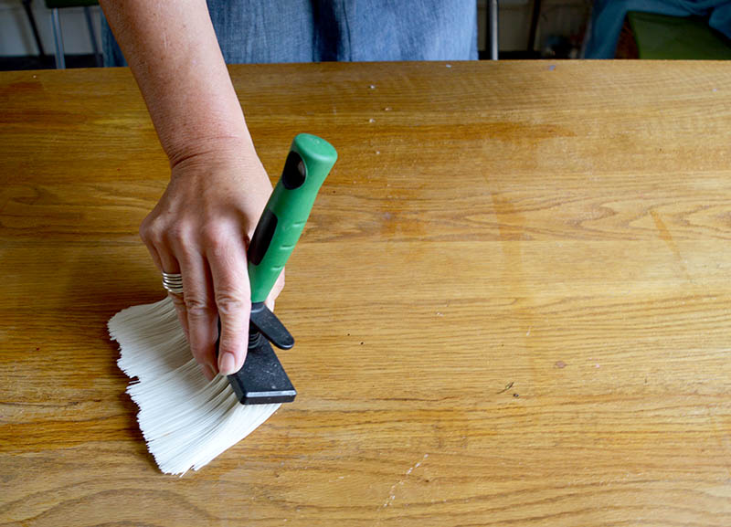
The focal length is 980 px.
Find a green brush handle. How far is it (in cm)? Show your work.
Location: (288, 212)
Edges: (251, 301), (317, 137)
Size in the image = √((317 − 251)² + (301 − 137)²) = 177 px
Physical size ≈ 11.2 cm
Distance from the camera = focal length × physical size ÷ size in the image = 980 × 11.2 ÷ 177 = 62.0 cm
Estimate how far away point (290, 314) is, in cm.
77.0
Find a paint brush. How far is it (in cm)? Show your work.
Location: (171, 364)
Edges: (157, 463), (324, 142)
Size in the image = √((324 − 157)² + (463 − 142)²) = 362 px
Physical size ≈ 25.6 cm
Distance from the camera = focal length × physical size ÷ size in the image = 980 × 25.6 ÷ 362 = 69.3 cm
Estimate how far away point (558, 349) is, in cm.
74.2
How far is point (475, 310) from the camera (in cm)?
77.2
